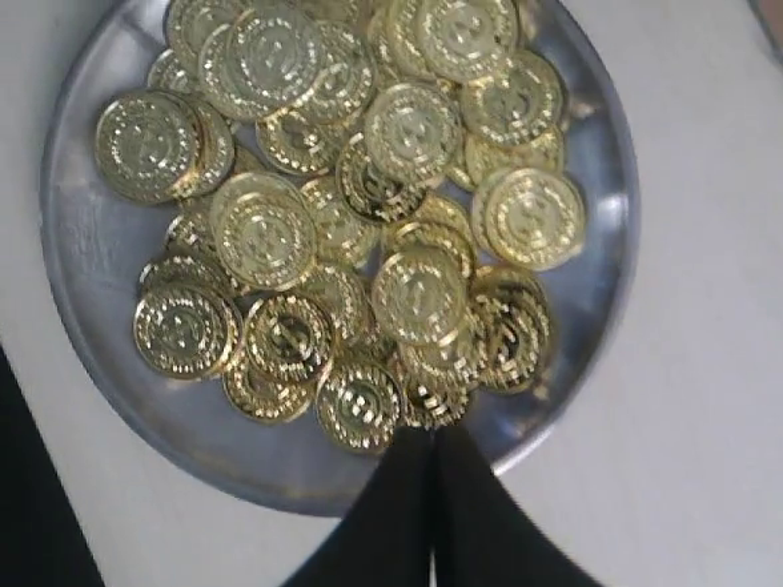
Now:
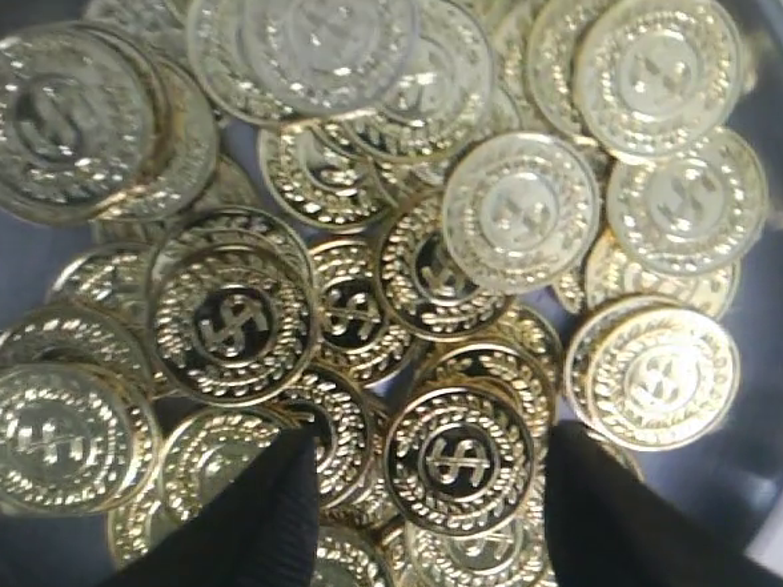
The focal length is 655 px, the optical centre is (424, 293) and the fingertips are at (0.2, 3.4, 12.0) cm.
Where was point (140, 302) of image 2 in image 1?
[212, 241]
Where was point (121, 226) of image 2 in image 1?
[191, 198]
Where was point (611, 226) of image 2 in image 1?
[469, 127]
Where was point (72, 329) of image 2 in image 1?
[178, 262]
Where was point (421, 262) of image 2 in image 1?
[365, 180]
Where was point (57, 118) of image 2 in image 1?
[145, 142]
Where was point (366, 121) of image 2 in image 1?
[310, 102]
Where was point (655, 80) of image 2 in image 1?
[465, 32]
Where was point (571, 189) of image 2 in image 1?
[438, 111]
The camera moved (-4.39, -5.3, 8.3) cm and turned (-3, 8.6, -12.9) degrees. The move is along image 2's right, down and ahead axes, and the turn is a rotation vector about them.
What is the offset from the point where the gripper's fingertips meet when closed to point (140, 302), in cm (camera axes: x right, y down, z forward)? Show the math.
Same point in image 1: (212, 241)
Lens distortion: small
Without the rotation = (212, 241) rotated by (3, -8.6, 12.9) degrees = (118, 141)
Shift in y = 141 − 302 = -161 px
Pixels from centre = 141 − 293 = -152 px
Depth = (focal length × move down − pixels from centre × move ahead) / shift = (655 × (-5.3) − (-152) × 8.3) / (-161) = (-3471.5 − (-1261.6)) / (-161) = -2209.9 / (-161) = 13.7 cm
Right of the camera = (x − centre x) × depth / focal length = (140 − 424) × 13.7 / 655 = -5.9 cm
Down from the camera = (y − centre y) × depth / focal length = (302 − 293) × 13.7 / 655 = 0.2 cm
From the fingertips = (right, down, depth) − fingertips = (-5.9, 0.2, 13.7) − (0.2, 3.4, 12.0) = (-6.1, -3.2, 1.7) cm
Between the fingers? no
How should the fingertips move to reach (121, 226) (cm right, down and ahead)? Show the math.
Same point in image 1: (191, 198)
Lens distortion: small
Without the rotation = (191, 198) rotated by (3, -8.6, 12.9) degrees = (105, 90)
Shift in y = 90 − 226 = -136 px
Pixels from centre = 90 − 293 = -203 px
Depth = (focal length × move down − pixels from centre × move ahead) / shift = (655 × (-5.3) − (-203) × 8.3) / (-136) = (-3471.5 − (-1684.9)) / (-136) = -1786.6 / (-136) = 13.1 cm
Right of the camera = (x − centre x) × depth / focal length = (121 − 424) × 13.1 / 655 = -6.1 cm
Down from the camera = (y − centre y) × depth / focal length = (226 − 293) × 13.1 / 655 = -1.3 cm
From the fingertips = (right, down, depth) − fingertips = (-6.1, -1.3, 13.1) − (0.2, 3.4, 12.0) = (-6.3, -4.7, 1.1) cm
Between the fingers? no
